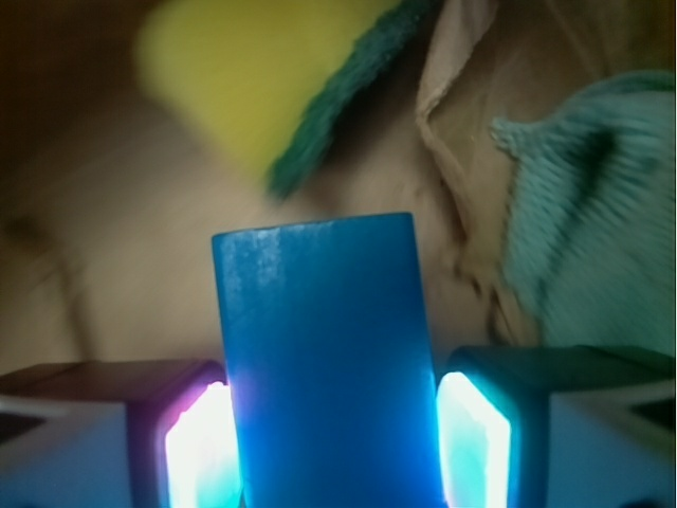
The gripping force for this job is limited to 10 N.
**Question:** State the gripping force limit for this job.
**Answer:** The gripping force limit is 10 N.

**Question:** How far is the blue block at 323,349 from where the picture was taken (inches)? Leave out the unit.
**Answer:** 2.6

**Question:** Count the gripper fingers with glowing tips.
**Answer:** There are two glowing gripper fingers.

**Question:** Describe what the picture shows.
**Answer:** A gripper with glowing fingertips is around a blue block, with a yellow and green sponge-like item, a pale teal cloth and crumpled brown paper-like material nearby.

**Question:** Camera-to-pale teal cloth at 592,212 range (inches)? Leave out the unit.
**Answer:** 2.8

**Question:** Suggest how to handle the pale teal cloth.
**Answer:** Pinch a raised fold and lift gently.

